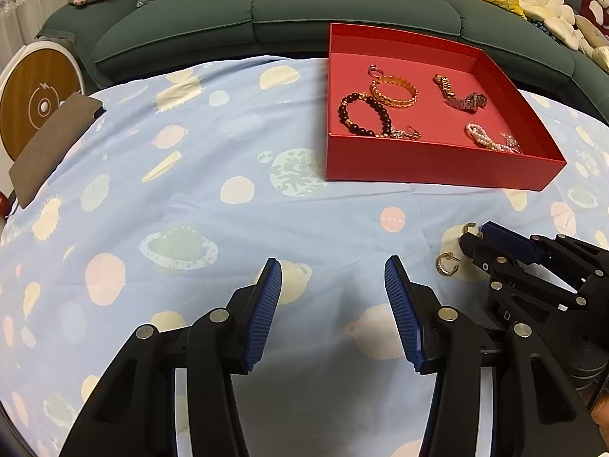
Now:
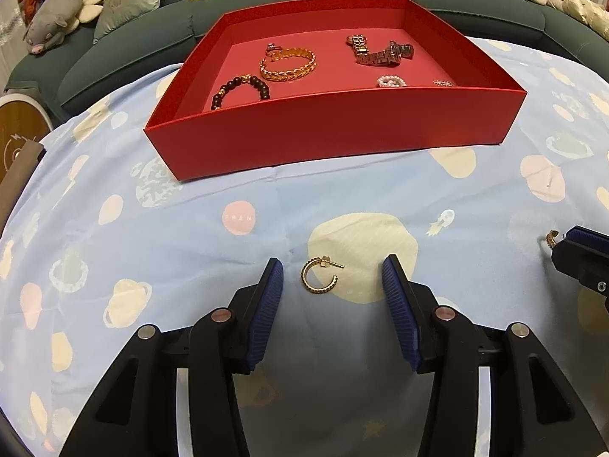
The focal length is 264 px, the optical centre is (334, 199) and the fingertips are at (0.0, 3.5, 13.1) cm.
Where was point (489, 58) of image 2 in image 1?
[544, 128]
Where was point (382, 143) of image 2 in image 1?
[474, 180]
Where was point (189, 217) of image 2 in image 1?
[344, 213]
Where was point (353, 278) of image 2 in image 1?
[465, 267]
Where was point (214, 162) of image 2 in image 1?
[362, 171]
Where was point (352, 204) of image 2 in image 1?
[463, 218]
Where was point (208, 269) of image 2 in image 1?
[365, 256]
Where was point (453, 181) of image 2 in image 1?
[514, 212]
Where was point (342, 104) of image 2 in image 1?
[458, 153]
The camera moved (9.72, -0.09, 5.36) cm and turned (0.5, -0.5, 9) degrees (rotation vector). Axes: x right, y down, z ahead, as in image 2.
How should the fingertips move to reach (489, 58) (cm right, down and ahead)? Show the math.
Match in image 1: (544, 128)
Lens distortion: too large to triangulate
Depth by eye ≈ 15.3 cm
Right of the camera ≈ 11.8 cm
Down from the camera ≈ -10.7 cm
From the fingertips = (right, down, depth) − fingertips = (11.8, -10.7, 15.3) − (0.0, 3.5, 13.1) = (11.8, -14.2, 2.2) cm
Is that point where the fingertips would close? no
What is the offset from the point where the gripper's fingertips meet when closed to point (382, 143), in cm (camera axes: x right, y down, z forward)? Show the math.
Match in image 1: (474, 180)
Lens distortion: too large to triangulate
Depth by eye ≈ 15.4 cm
Right of the camera = (x − centre x) × depth ÷ focal length = (382 − 334) × 15.4 ÷ 264 = 2.8 cm
Down from the camera = (y − centre y) × depth ÷ focal length = (143 − 199) × 15.4 ÷ 264 = -3.3 cm
From the fingertips = (right, down, depth) − fingertips = (2.8, -3.3, 15.4) − (0.0, 3.5, 13.1) = (2.8, -6.8, 2.3) cm
Is that point where the fingertips would close? no
